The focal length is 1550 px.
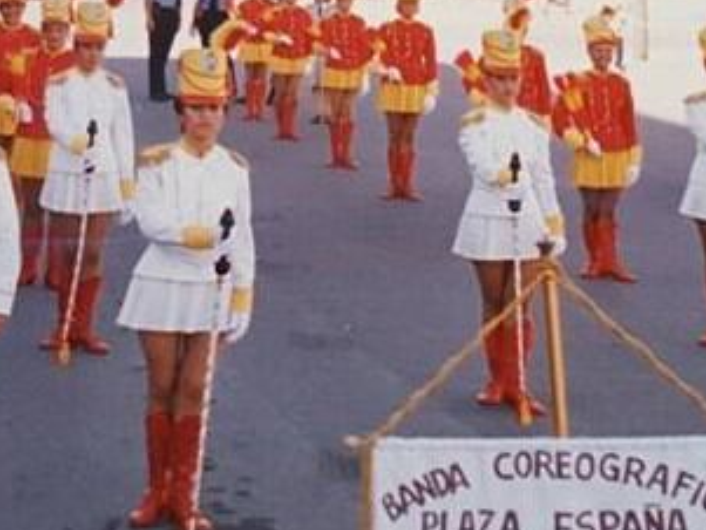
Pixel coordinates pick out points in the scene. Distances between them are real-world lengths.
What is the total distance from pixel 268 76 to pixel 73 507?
1672 cm

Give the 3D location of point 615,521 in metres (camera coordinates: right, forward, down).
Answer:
(0.57, 3.38, 0.56)

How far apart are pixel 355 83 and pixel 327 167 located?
1.03m

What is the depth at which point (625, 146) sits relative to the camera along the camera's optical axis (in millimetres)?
11868

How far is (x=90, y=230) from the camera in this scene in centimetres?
1004

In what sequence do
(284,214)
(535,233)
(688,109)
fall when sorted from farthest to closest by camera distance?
(284,214)
(688,109)
(535,233)

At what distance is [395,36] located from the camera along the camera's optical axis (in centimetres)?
1604

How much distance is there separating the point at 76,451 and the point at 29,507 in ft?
2.86

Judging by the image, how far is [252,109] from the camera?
70.3 ft

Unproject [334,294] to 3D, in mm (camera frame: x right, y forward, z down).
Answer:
(-144, 11690, 221)

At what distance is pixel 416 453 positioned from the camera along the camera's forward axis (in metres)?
3.41

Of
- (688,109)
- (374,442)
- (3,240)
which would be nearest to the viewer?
(374,442)

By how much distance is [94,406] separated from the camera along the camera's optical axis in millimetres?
8761

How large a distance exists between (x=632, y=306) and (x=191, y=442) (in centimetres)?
545

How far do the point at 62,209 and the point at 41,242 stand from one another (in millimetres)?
2059

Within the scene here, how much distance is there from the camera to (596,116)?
38.9 ft

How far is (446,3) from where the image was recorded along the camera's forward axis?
49.0m

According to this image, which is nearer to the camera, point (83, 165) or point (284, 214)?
point (83, 165)

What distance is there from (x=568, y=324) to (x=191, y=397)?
457cm

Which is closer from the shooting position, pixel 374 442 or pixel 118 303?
pixel 374 442

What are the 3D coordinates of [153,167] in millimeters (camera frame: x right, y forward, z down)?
(-888, 6868, -433)

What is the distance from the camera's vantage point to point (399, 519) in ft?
11.1

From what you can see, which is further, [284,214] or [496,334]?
[284,214]
